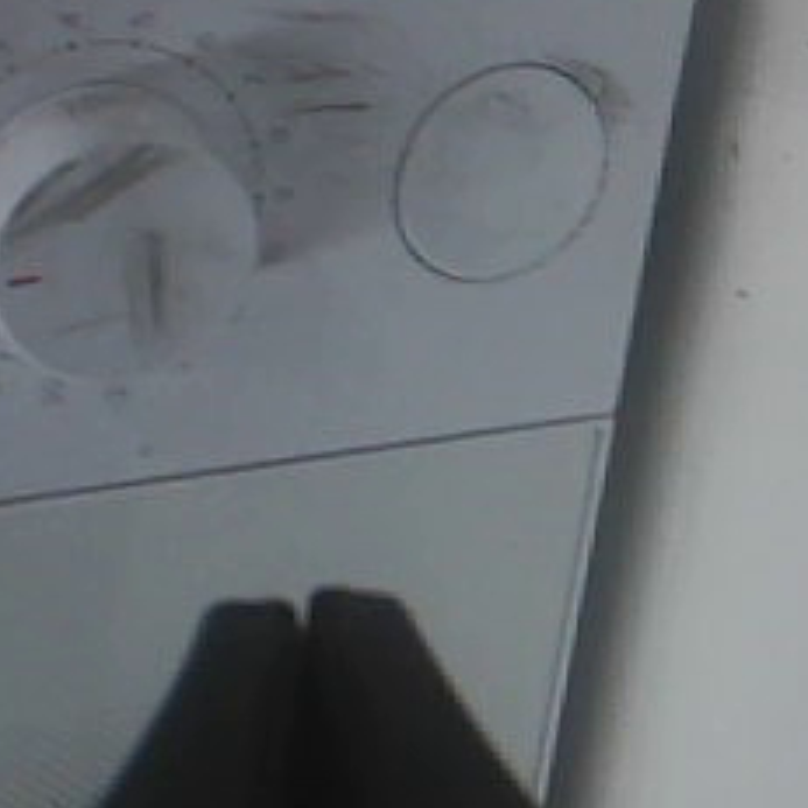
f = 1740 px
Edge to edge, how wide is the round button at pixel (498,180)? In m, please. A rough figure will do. Looks like 0.03 m.
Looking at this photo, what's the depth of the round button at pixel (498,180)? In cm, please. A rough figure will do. The round button at pixel (498,180) sits about 26 cm away.
